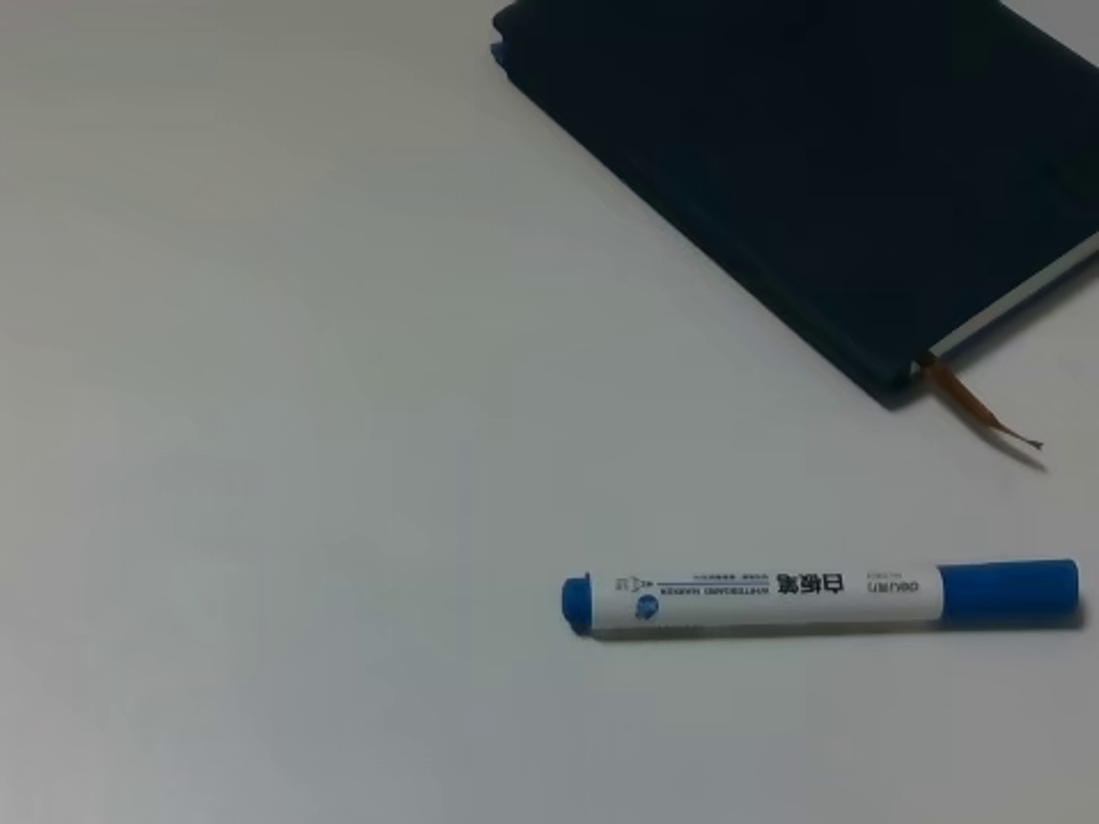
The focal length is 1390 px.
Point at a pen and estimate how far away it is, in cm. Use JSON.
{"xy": [983, 591], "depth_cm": 38.5}
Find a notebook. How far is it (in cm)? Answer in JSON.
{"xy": [902, 166], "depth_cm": 47.2}
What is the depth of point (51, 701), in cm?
38.0
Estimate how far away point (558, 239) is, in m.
0.48
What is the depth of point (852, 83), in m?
0.49
